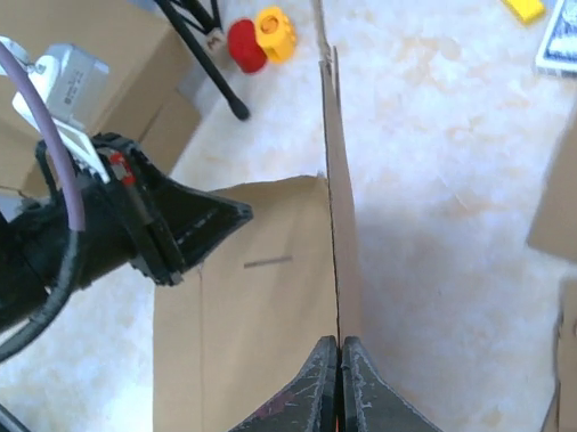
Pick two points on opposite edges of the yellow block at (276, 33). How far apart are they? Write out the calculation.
Physical size ~ 4.6 cm
Opposite edges: (259, 44), (292, 25)
Size in the image = sqrt((292 - 259)**2 + (44 - 25)**2) = 38 px
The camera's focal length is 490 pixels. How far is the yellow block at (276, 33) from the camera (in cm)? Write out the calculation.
Depth = focal length * physical size / size in the image = 490 * 4.6 / 38 = 59.3 cm
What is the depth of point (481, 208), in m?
0.498
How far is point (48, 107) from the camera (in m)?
0.266
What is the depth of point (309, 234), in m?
0.521
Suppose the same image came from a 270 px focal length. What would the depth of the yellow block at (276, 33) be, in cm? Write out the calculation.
Depth = focal length * physical size / size in the image = 270 * 4.6 / 38 = 32.7 cm
